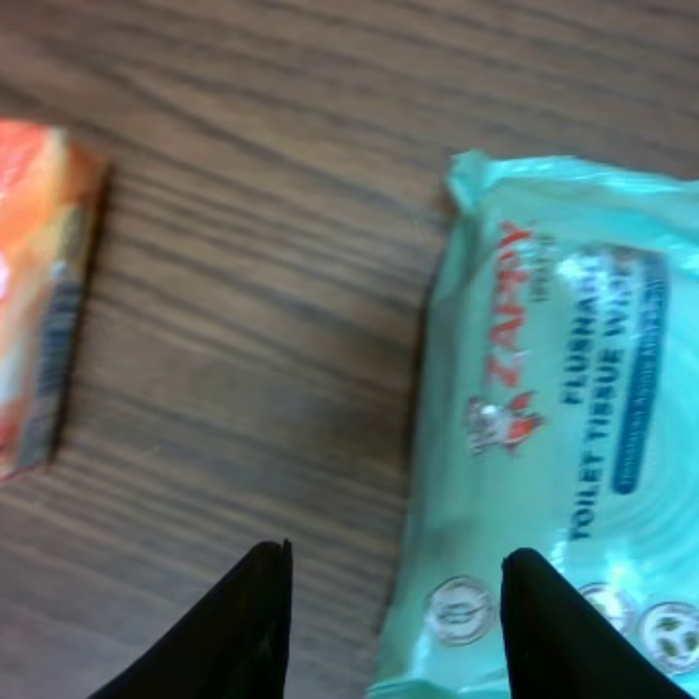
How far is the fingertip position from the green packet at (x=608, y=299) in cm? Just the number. 6.4
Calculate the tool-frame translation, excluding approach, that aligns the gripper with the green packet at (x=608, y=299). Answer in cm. right 3.9 / up 2.9
